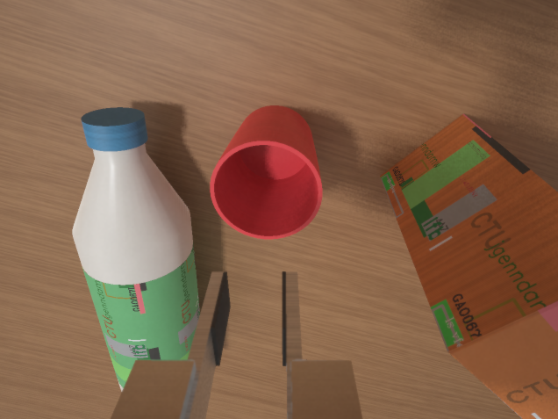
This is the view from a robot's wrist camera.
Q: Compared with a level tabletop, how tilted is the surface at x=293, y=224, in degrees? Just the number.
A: 88
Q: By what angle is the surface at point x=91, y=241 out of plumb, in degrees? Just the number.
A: 58
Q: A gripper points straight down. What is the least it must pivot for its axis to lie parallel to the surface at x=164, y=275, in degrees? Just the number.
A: 44
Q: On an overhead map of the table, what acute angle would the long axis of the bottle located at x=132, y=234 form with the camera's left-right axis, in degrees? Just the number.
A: 87
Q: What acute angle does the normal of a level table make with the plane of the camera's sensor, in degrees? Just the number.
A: 58
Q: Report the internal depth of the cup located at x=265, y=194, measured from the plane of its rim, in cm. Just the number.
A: 5.6
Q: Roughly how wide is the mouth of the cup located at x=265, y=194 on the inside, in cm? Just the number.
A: 4.9
